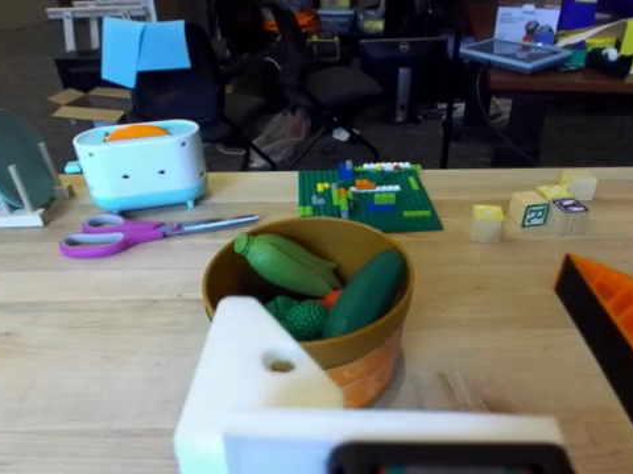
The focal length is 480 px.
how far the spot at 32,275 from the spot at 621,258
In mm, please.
Around 582mm.

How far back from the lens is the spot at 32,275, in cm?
Around 48.0cm.

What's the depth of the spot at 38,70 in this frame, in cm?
Around 365.6cm.

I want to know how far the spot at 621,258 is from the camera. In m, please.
Around 0.468m.

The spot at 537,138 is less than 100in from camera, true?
Yes.

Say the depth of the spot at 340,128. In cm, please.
Around 260.7cm.

